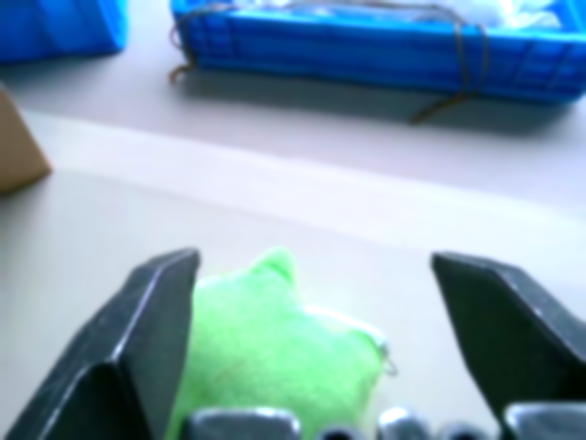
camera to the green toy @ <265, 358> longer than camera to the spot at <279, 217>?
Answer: nope
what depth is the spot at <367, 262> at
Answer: 21.3 cm
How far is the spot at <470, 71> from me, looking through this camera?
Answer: 28.6 cm
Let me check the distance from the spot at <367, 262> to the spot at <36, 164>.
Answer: 24.9 cm
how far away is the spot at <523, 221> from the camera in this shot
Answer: 23.0 cm
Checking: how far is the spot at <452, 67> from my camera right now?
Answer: 28.7 cm
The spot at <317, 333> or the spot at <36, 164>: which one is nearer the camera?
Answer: the spot at <317, 333>
